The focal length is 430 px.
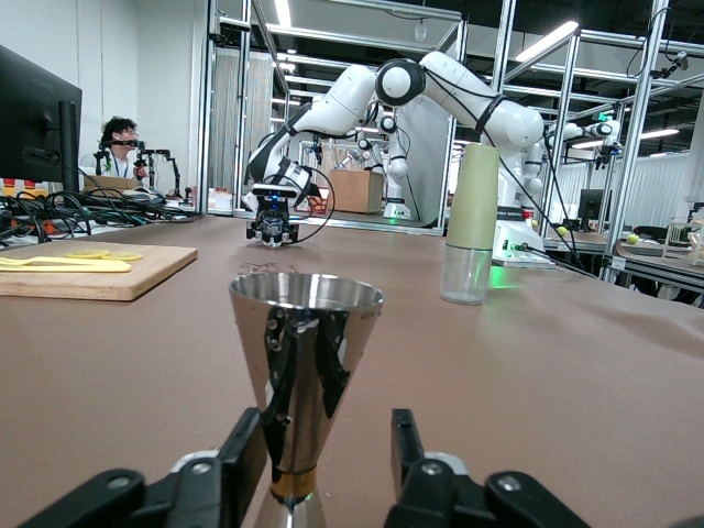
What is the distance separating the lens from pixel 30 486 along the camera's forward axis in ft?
0.634

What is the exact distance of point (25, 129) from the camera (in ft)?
3.726

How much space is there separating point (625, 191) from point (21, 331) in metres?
2.091

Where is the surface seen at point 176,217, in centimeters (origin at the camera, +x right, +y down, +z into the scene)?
(-69.2, -19.9, 163.7)

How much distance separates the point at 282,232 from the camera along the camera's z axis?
1041mm

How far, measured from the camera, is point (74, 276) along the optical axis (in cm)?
50.8

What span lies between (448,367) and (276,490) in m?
0.269

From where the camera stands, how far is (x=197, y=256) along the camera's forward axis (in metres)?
0.808

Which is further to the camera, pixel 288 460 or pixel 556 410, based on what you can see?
pixel 556 410

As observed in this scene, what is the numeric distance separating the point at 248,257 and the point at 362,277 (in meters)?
0.252

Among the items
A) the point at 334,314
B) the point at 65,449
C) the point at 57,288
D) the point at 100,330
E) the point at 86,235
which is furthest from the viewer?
the point at 86,235

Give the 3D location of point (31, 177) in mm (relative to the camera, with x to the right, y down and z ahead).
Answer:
(-912, -256, 1186)

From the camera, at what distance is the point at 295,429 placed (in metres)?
0.122

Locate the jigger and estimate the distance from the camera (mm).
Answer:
[305,329], 109 mm

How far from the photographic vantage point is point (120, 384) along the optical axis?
0.294 m

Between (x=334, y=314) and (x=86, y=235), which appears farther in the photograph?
(x=86, y=235)

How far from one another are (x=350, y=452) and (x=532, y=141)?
3.171 feet

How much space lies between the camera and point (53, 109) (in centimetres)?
124.5
